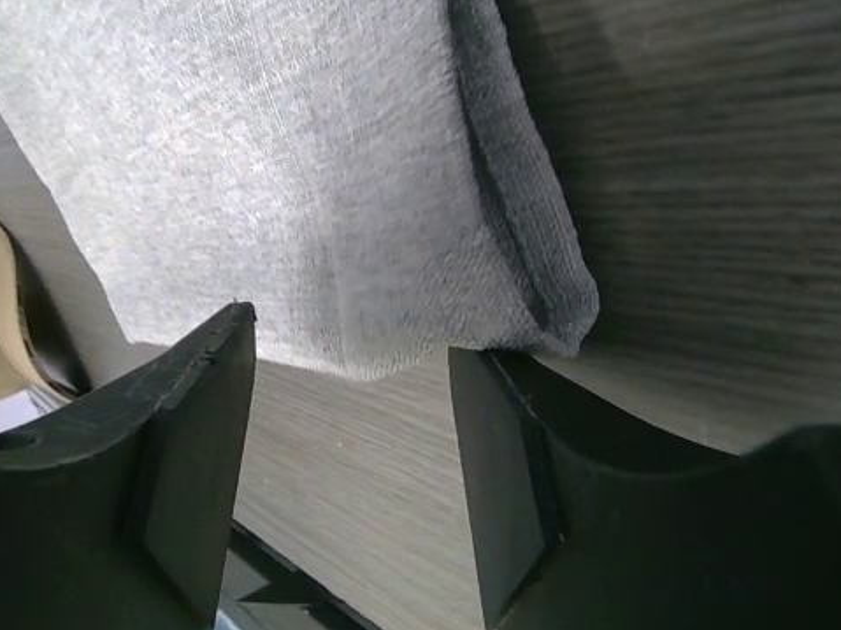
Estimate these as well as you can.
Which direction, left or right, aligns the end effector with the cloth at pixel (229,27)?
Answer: left
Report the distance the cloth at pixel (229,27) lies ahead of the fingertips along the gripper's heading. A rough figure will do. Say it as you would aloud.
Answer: five centimetres
